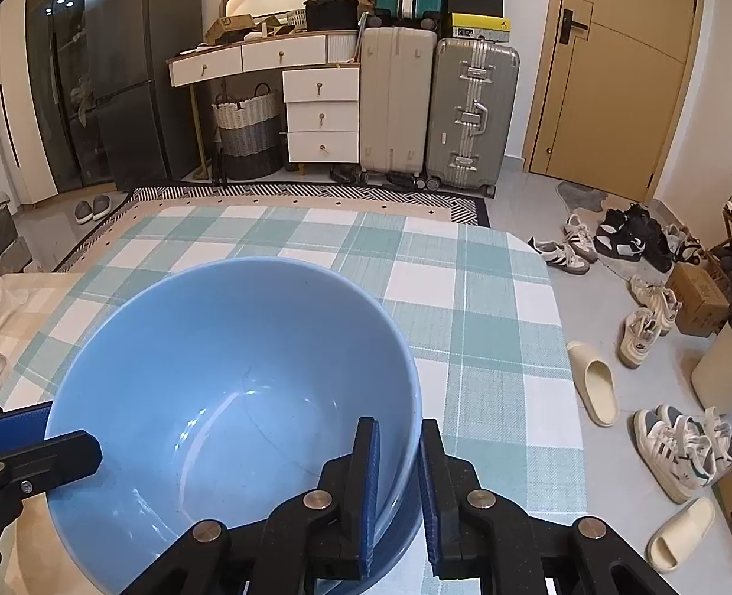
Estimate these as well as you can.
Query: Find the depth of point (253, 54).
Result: ~56.6 in
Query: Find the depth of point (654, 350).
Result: ~38.7 in
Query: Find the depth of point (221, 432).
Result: ~7.3 in
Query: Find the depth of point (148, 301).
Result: ~6.9 in
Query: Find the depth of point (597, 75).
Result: ~61.4 in
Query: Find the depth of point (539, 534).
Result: ~2.5 in
